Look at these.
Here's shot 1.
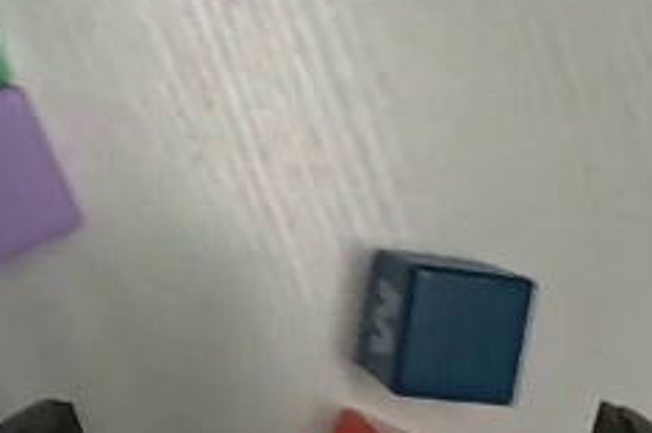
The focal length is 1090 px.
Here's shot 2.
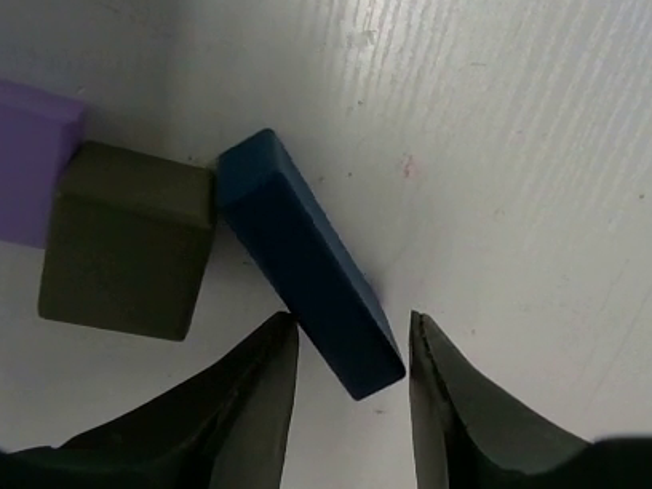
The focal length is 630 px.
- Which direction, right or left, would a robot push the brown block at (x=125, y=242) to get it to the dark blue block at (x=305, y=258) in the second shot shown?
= right
